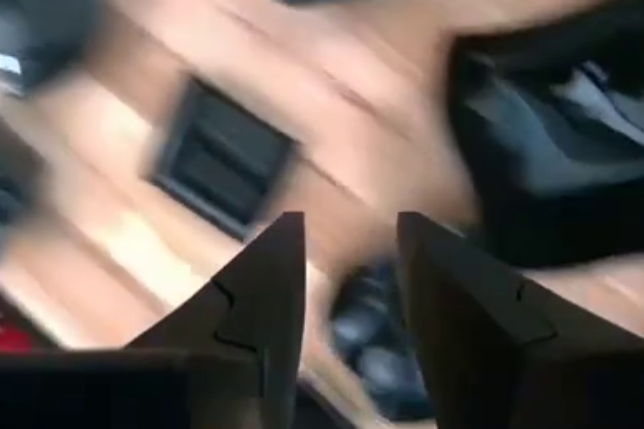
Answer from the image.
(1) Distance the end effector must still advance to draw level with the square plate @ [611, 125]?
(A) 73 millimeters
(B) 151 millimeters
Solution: A
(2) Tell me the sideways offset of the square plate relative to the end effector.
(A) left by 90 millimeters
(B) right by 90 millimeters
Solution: B
